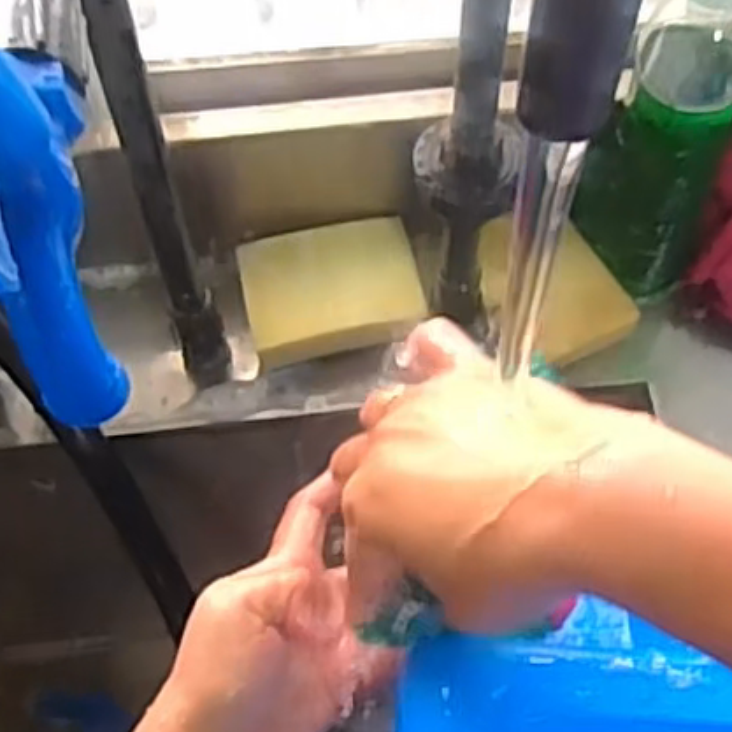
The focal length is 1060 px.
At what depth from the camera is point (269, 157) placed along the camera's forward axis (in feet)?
2.18

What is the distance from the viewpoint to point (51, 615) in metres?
0.95

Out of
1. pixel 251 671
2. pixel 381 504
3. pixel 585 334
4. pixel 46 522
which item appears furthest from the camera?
pixel 46 522

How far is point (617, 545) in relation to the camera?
283 millimetres

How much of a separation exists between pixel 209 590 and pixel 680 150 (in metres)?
0.33

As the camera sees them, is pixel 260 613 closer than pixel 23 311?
No

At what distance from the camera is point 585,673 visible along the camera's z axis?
37.4cm

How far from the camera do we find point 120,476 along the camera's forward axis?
0.62m

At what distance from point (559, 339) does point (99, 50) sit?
0.30 metres

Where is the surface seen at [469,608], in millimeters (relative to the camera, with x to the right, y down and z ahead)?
(33, 77, 331)

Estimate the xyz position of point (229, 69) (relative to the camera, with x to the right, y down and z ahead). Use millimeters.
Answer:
(-88, -188, 734)

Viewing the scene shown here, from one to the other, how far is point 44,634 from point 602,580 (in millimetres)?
772

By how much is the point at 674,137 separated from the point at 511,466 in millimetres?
302

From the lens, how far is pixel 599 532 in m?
0.28

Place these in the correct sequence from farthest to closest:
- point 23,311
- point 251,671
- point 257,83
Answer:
1. point 257,83
2. point 251,671
3. point 23,311

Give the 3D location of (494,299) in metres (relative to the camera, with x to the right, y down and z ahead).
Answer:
(0.074, -0.037, 0.628)

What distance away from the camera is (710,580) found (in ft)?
0.89

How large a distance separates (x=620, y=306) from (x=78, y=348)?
430 mm

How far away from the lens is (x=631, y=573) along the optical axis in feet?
0.92

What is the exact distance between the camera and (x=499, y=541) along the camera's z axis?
306 mm

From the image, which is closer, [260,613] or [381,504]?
[381,504]
